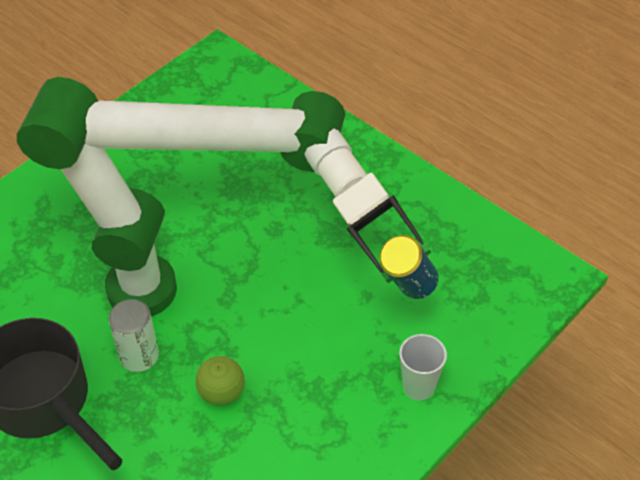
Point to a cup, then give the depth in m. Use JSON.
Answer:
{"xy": [421, 360], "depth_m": 1.797}

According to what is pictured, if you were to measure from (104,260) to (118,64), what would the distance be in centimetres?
187.8

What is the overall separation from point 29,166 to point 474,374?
93.5 centimetres

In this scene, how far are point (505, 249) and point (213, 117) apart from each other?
601mm

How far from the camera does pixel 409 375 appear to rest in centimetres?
173.2

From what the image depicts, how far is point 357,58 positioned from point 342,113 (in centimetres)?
173.8

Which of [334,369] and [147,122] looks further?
[334,369]

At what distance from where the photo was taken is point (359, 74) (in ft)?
11.53

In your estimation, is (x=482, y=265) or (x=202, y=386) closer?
(x=202, y=386)

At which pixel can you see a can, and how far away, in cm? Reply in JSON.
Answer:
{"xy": [134, 335], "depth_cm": 174.3}

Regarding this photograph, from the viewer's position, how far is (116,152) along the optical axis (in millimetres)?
2138

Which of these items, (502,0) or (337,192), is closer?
(337,192)

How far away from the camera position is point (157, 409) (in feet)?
5.86

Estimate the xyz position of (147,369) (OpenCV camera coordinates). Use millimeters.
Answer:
(-285, 214, 1828)

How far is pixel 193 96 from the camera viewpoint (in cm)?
223.3

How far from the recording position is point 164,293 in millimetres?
1886

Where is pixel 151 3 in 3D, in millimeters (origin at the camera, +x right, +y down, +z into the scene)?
(-569, -799, 3735)

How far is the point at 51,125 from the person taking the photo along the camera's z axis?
5.131 ft

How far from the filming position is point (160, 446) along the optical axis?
1745mm
